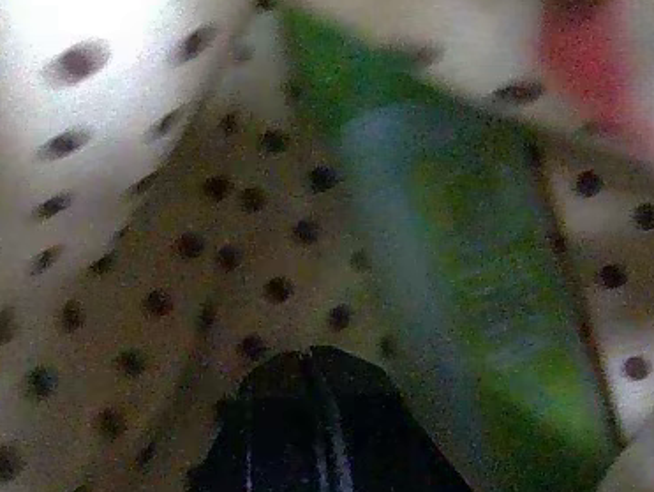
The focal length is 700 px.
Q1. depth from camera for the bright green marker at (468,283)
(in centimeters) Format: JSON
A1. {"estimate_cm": 9.6}

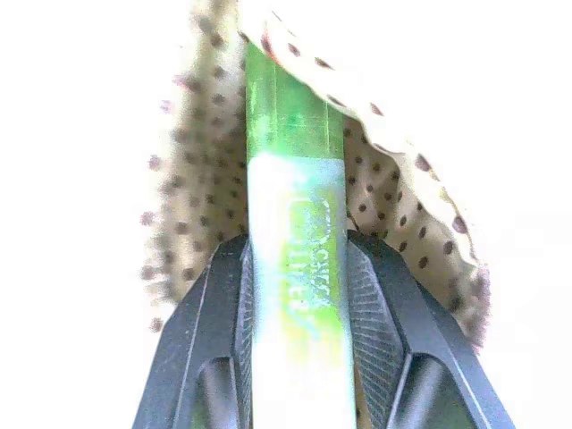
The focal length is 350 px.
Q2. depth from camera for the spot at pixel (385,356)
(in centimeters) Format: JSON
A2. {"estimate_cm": 6.4}

